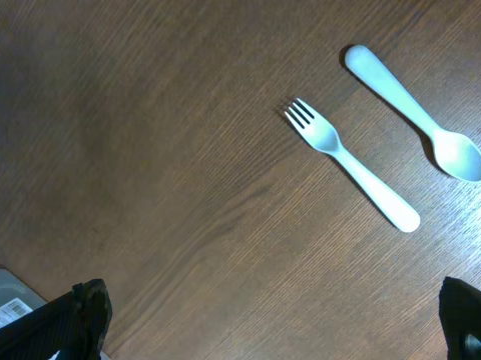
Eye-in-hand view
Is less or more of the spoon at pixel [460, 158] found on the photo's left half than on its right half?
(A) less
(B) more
(A)
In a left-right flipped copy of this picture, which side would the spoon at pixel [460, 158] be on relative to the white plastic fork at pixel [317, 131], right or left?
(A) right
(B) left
(B)
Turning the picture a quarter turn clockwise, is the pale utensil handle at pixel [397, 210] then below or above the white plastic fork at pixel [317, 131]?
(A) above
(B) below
(B)
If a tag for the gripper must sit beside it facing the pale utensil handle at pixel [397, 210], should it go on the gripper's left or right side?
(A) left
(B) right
(B)
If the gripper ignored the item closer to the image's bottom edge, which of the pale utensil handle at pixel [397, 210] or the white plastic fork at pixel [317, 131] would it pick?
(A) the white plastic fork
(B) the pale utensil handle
(A)
